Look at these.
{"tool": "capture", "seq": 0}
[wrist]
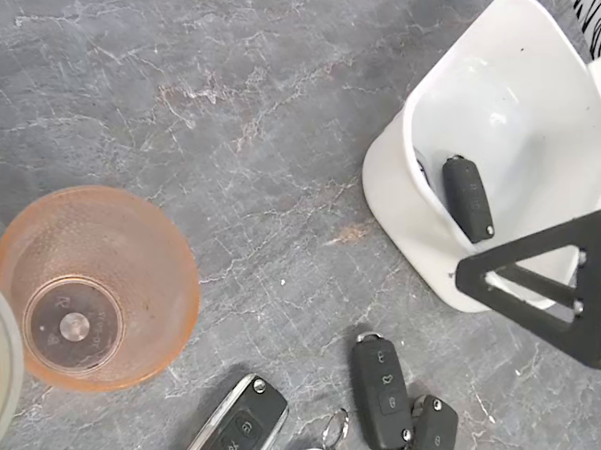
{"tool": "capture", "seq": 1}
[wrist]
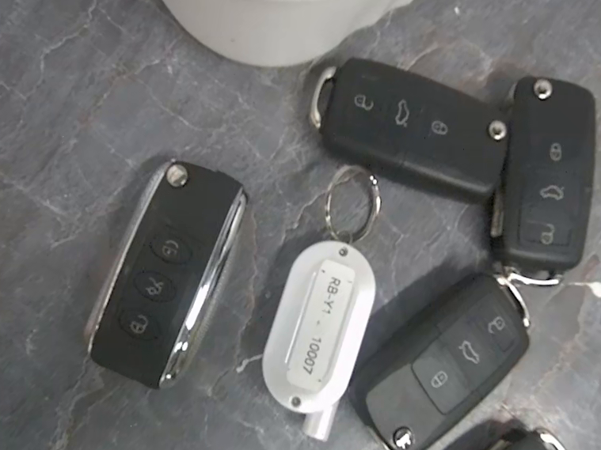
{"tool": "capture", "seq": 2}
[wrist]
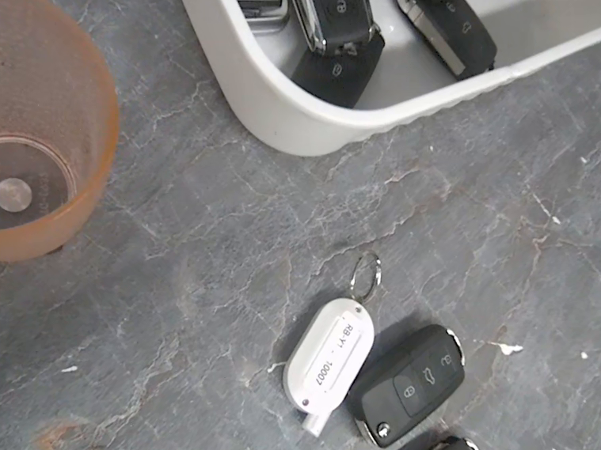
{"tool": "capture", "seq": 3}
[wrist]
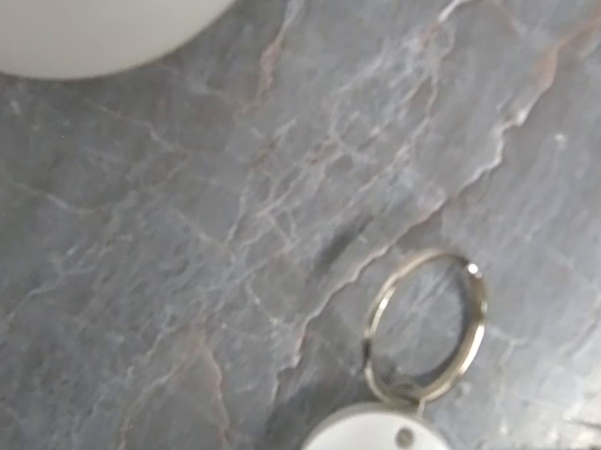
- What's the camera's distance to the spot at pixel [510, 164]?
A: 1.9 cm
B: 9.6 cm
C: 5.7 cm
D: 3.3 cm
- B
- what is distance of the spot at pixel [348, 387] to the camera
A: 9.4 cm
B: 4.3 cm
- A
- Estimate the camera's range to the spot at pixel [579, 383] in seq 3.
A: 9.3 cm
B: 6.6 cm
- A
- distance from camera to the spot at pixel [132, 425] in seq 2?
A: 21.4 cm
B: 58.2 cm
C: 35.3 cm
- A
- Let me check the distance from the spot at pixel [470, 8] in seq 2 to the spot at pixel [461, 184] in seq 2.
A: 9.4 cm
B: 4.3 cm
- A
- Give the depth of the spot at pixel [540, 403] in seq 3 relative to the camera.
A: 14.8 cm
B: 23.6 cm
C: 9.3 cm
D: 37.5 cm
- C
